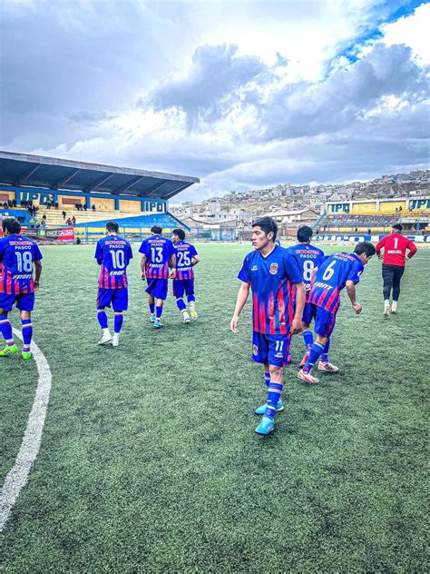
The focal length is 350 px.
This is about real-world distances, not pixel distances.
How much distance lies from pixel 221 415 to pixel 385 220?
6321cm

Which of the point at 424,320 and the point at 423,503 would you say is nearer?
the point at 423,503

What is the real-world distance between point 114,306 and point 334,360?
372cm

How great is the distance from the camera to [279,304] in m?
3.39

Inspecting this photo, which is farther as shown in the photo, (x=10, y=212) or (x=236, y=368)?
(x=10, y=212)

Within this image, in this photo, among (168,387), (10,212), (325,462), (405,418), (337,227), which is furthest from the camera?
(337,227)

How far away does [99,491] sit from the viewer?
8.48ft

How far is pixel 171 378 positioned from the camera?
4.64 m

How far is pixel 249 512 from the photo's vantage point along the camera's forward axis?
2383 mm

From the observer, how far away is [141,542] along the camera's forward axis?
84.6 inches

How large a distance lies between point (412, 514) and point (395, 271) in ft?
22.8

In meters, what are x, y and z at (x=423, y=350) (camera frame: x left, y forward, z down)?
(-3.43, 5.80, 1.04)

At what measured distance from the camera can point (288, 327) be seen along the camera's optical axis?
3.43 meters

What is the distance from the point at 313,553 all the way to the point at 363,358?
12.5 feet

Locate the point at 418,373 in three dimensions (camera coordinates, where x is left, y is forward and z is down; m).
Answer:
(-2.78, 4.80, 1.18)

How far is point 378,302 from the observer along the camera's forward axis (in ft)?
32.2

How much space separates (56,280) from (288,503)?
1257 cm

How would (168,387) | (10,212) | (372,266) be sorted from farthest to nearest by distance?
(10,212)
(372,266)
(168,387)

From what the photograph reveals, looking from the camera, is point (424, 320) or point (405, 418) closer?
point (405, 418)

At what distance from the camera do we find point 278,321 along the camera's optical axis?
11.1 feet

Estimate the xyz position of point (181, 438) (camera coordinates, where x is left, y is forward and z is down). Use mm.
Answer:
(307, 3264, 1401)

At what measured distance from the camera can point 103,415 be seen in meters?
3.69

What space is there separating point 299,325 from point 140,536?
2097 millimetres
